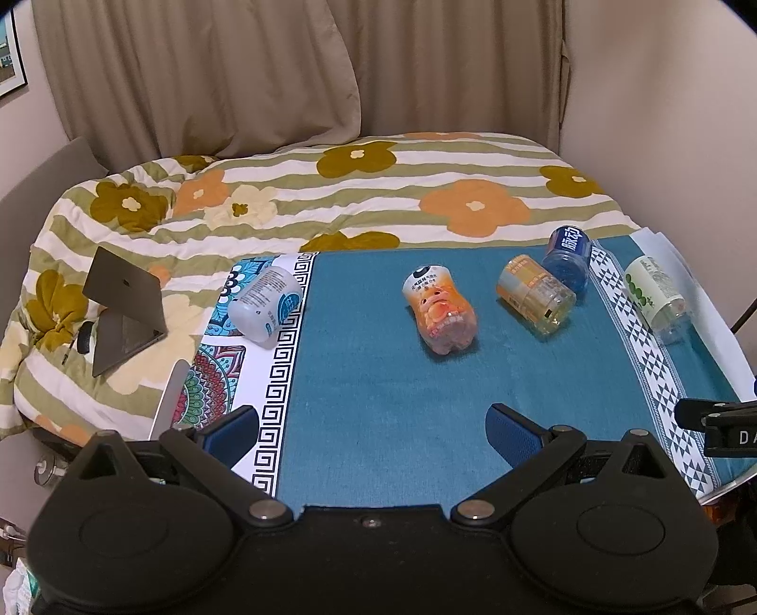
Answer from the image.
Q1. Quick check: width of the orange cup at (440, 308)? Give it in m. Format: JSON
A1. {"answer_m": 0.057}

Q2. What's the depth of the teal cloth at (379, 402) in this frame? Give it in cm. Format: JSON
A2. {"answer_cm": 35.8}

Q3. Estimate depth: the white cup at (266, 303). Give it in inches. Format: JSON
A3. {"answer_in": 15.4}

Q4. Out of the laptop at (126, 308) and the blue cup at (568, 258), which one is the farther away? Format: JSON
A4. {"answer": "laptop"}

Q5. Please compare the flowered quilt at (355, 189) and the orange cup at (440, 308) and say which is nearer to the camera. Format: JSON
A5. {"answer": "orange cup"}

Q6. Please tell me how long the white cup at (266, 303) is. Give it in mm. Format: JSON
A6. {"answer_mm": 92}

